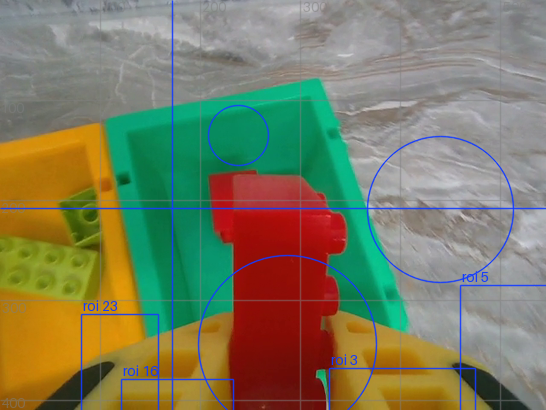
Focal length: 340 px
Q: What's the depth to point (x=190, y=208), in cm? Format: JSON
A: {"answer_cm": 24.0}
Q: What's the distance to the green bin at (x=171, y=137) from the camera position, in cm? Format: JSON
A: {"answer_cm": 18.8}
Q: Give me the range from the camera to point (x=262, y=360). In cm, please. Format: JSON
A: {"answer_cm": 7.2}
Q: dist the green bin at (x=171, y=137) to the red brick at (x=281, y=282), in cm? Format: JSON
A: {"answer_cm": 14.5}
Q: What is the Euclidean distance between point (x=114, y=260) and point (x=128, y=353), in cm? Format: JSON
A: {"answer_cm": 10.3}
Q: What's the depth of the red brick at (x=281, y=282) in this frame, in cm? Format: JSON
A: {"answer_cm": 6.7}
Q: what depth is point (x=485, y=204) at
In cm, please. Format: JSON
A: {"answer_cm": 26.8}
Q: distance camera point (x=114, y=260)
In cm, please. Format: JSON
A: {"answer_cm": 15.8}
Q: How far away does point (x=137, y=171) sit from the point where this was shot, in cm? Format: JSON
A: {"answer_cm": 17.5}
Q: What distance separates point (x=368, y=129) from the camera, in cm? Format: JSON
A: {"answer_cm": 27.4}
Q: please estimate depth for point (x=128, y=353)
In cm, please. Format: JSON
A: {"answer_cm": 6.7}
